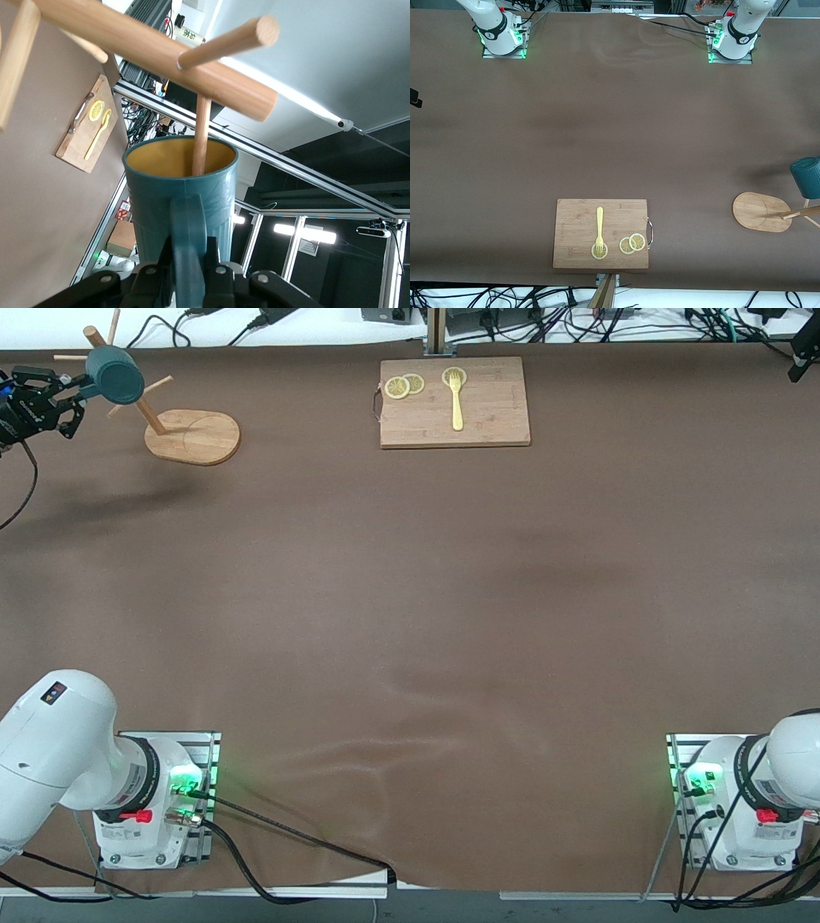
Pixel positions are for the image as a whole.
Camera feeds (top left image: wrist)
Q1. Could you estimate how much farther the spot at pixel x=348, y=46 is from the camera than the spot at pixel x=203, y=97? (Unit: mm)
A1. 2226 millimetres.

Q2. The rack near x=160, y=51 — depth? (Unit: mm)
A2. 150 millimetres.

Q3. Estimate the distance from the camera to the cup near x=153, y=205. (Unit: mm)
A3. 148 millimetres.

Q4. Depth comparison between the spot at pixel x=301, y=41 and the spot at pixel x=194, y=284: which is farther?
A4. The spot at pixel x=301, y=41.

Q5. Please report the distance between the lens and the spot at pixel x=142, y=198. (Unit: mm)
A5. 151 millimetres.

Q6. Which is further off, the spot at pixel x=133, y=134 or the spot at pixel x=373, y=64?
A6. The spot at pixel x=373, y=64.

